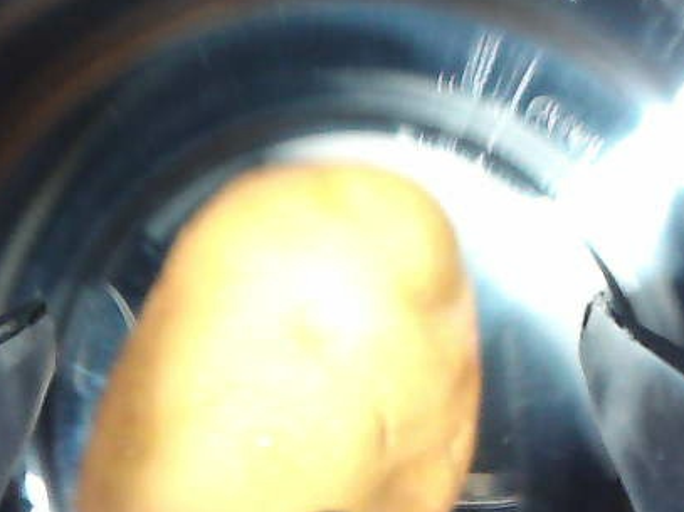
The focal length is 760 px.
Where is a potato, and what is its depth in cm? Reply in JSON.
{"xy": [296, 380], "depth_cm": 10.1}
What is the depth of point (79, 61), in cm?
15.7
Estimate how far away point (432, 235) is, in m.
0.112
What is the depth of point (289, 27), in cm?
17.2
